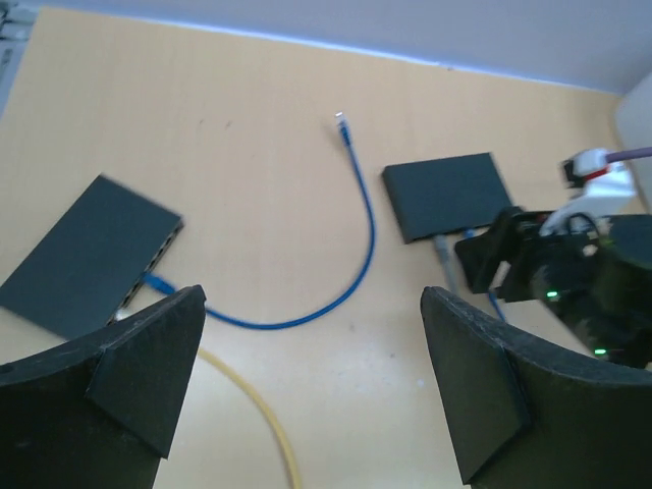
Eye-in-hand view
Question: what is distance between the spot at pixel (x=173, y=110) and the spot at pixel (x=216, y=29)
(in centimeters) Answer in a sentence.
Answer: The distance of the spot at pixel (x=173, y=110) from the spot at pixel (x=216, y=29) is about 15.4 cm.

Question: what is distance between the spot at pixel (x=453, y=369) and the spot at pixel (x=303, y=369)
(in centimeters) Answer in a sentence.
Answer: The distance of the spot at pixel (x=453, y=369) from the spot at pixel (x=303, y=369) is about 31.9 cm.

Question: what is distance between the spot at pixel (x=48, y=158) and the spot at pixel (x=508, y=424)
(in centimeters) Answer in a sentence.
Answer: The distance of the spot at pixel (x=48, y=158) from the spot at pixel (x=508, y=424) is about 52.2 cm.

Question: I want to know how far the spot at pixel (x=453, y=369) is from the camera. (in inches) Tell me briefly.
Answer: The spot at pixel (x=453, y=369) sits 4.6 in from the camera.

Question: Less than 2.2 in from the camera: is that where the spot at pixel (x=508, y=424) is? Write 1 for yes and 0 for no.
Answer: 0

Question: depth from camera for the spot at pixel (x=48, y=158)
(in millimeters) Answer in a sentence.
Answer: Measured from the camera, the spot at pixel (x=48, y=158) is 441 mm away.

